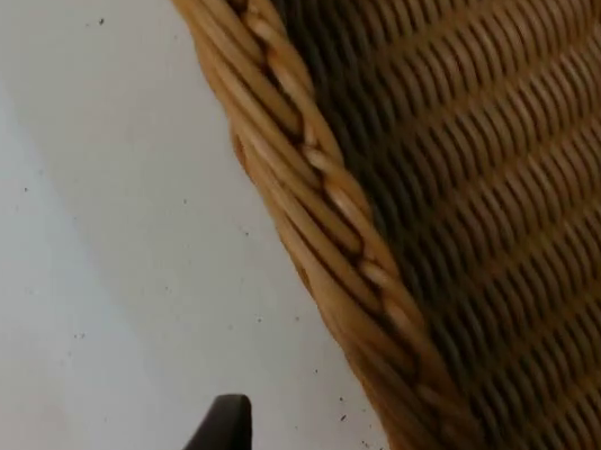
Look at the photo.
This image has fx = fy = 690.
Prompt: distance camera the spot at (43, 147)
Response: That's 18.2 cm.

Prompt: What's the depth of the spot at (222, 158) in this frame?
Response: It's about 20.2 cm away.

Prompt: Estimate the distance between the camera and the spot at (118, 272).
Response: Depth: 18.5 cm.

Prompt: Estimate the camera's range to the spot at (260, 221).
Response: The depth is 20.4 cm.

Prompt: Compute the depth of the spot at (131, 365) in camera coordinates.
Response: The spot at (131, 365) sits about 18.3 cm away.

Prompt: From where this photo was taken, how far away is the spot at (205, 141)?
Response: Looks like 20.1 cm.

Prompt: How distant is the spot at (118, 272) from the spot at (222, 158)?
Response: That's roughly 4.5 cm.

